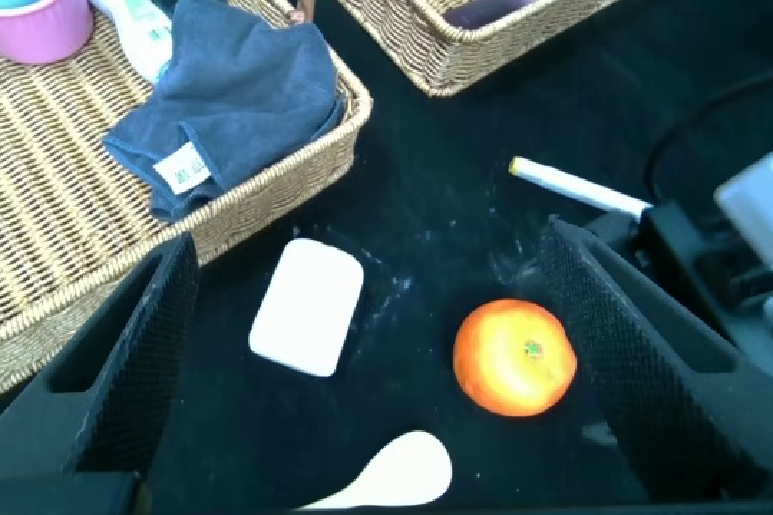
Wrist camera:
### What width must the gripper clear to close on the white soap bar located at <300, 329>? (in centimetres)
5.9 centimetres.

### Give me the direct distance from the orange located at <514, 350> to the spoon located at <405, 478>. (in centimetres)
10.3 centimetres.

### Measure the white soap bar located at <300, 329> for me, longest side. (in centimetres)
8.5 centimetres.

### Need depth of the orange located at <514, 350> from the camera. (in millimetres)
281 millimetres.

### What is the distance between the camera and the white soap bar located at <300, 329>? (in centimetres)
30.0 centimetres.

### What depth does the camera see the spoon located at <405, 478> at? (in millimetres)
285 millimetres.

